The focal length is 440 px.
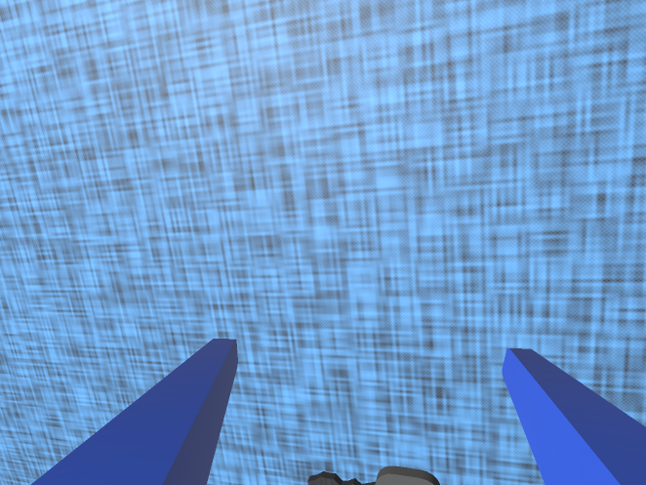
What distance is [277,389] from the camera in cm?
15.0

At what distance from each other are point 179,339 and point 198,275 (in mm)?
27

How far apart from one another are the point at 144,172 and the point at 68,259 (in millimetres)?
50

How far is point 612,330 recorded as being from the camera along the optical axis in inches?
4.46

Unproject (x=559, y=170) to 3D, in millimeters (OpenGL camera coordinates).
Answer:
(59, 18, -108)

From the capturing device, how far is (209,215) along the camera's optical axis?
141 mm

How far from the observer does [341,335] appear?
5.42 inches

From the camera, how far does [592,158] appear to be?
4.13 inches

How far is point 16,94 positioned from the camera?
0.151 meters

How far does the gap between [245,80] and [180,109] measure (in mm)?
24

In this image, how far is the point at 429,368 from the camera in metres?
0.131

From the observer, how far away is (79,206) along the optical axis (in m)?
0.155

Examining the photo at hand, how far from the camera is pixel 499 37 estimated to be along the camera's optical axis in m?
0.104

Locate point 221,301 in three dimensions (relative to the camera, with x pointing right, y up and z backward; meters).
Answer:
(-0.034, -0.020, -0.148)

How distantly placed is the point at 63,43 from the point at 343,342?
0.130 meters

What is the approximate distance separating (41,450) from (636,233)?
0.243 m

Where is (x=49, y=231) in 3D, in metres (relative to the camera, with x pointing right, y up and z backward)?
(-0.101, 0.004, -0.163)

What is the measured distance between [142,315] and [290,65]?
102 mm
